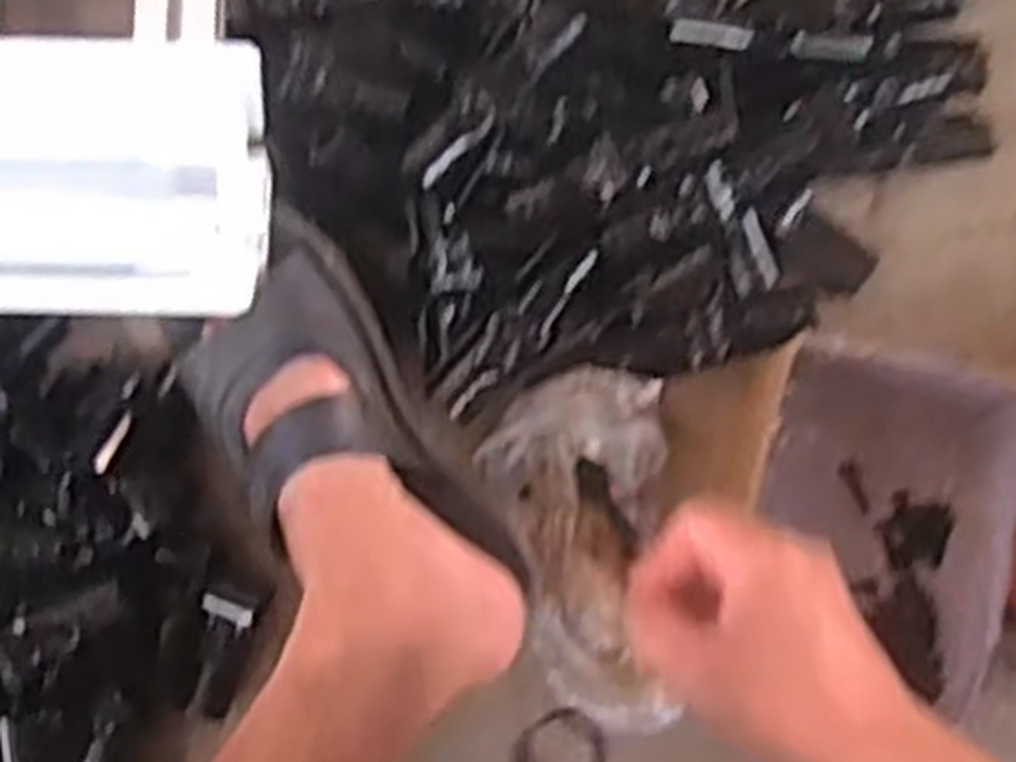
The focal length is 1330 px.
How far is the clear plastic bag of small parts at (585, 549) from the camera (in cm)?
74.3
